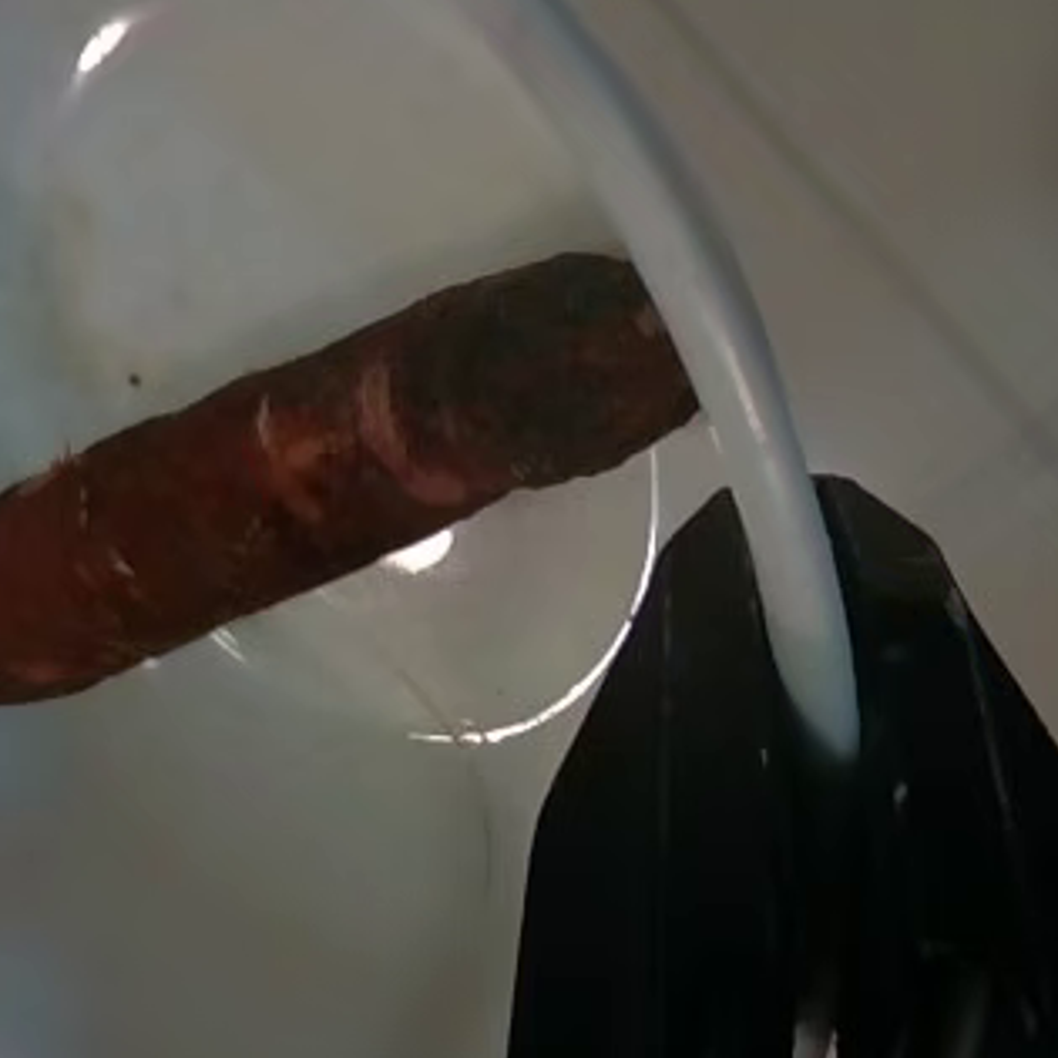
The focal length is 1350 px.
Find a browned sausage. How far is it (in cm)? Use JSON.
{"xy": [297, 475], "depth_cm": 11.9}
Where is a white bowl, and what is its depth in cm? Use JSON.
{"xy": [125, 95], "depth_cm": 13.6}
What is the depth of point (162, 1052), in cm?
14.8
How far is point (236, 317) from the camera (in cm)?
13.9
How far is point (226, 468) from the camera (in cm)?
12.3
